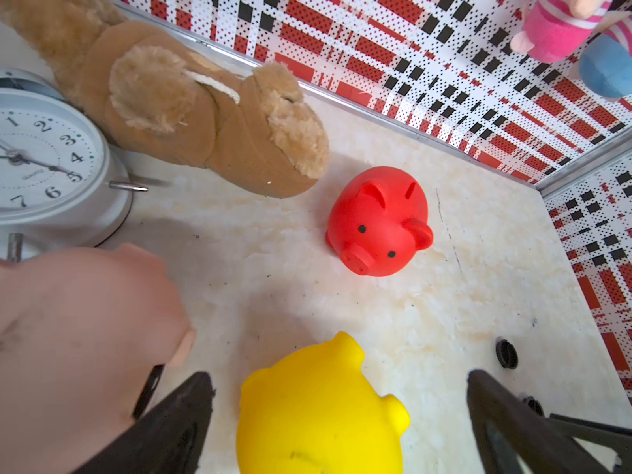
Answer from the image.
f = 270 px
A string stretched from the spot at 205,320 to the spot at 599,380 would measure 24 inches.
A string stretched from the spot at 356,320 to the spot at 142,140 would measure 10 inches.
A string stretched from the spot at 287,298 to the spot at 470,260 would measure 12 inches.
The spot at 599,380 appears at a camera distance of 16 inches.
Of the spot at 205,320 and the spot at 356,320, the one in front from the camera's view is the spot at 205,320.
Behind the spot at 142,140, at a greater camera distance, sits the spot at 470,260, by 7 inches.
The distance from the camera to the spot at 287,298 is 11 inches.
